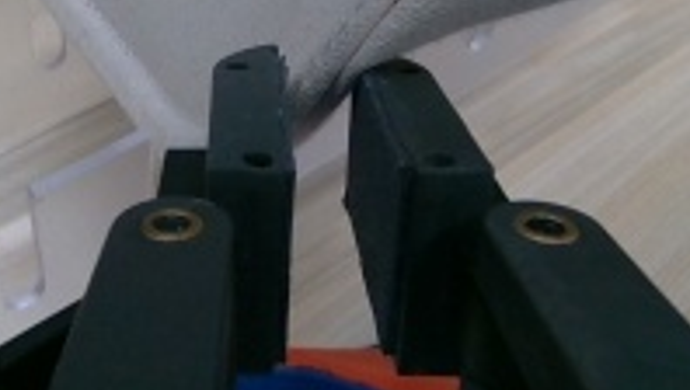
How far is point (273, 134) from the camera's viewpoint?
90 millimetres

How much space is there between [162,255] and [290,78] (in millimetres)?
51

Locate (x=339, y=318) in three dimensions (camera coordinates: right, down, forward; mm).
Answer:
(-2, 35, 221)

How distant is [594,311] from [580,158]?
0.208m

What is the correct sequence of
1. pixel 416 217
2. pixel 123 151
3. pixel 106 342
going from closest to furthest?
pixel 106 342 → pixel 416 217 → pixel 123 151

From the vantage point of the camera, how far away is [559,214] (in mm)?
82

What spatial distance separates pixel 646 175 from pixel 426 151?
7.97 inches

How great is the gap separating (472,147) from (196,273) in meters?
0.036

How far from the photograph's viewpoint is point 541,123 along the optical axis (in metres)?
0.271

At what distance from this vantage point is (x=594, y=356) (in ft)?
0.205

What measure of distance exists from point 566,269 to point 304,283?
15.5 centimetres

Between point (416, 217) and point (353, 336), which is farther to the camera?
point (353, 336)

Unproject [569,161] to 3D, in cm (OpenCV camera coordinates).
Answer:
(7.5, -1.2, 26.5)

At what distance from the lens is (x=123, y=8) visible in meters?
0.156

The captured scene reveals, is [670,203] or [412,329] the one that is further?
[670,203]

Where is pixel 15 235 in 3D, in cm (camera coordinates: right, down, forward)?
(-6.8, 0.8, 15.2)

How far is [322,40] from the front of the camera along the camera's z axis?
0.109 m

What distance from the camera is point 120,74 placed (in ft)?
0.512

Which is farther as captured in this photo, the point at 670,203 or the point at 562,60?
the point at 562,60

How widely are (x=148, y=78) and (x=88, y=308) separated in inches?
3.99

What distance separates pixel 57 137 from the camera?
0.230 meters

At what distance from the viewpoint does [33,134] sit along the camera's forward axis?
227 mm

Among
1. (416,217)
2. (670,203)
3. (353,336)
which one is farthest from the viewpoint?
(670,203)
